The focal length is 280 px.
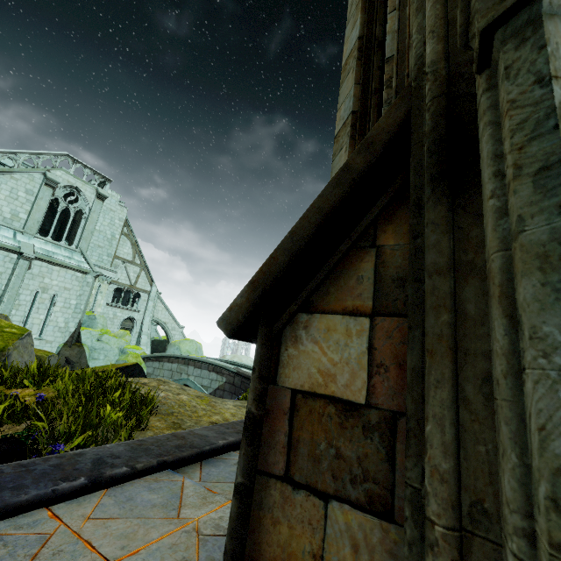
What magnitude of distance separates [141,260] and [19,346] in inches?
897

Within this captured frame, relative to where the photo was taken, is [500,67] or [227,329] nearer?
[500,67]

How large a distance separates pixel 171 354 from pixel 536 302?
21.8 m

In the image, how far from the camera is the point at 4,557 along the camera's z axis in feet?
4.98

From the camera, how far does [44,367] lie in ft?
17.4

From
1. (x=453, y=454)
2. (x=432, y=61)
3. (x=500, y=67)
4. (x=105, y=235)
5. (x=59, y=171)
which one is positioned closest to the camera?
(x=453, y=454)

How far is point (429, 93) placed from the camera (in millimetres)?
894

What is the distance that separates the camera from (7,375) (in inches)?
205

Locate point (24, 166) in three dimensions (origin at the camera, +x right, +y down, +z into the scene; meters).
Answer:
(-18.49, -8.21, 20.30)

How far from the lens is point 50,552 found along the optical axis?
1.59 m

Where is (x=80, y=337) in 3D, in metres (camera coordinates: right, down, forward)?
(-14.48, 4.15, 20.28)

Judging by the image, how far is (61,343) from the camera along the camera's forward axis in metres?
19.3

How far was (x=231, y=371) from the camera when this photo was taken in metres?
17.1

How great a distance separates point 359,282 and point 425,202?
1.29ft

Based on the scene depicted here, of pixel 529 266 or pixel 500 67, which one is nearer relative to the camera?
pixel 529 266

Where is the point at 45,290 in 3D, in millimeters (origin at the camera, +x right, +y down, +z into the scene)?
(-15549, 666, 18531)

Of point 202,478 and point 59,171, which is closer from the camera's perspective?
point 202,478

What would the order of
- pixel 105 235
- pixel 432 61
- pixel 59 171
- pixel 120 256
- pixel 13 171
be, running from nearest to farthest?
pixel 432 61
pixel 13 171
pixel 59 171
pixel 105 235
pixel 120 256

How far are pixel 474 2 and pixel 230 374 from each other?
18.1 m

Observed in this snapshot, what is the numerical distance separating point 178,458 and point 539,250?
11.5 ft

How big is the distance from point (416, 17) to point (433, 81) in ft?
2.05

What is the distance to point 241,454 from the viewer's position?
109 cm

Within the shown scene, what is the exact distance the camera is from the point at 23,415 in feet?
11.7
